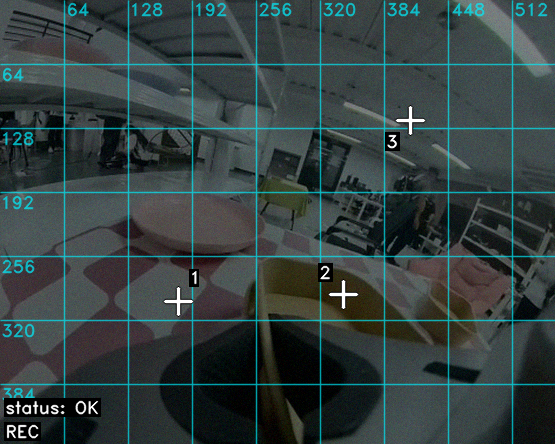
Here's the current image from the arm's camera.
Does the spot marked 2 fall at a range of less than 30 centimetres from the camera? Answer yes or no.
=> yes
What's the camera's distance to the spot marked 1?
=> Estimated at 15.9 centimetres.
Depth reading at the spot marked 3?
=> About 327.4 centimetres.
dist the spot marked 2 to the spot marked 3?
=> I'd say 495.2 centimetres.
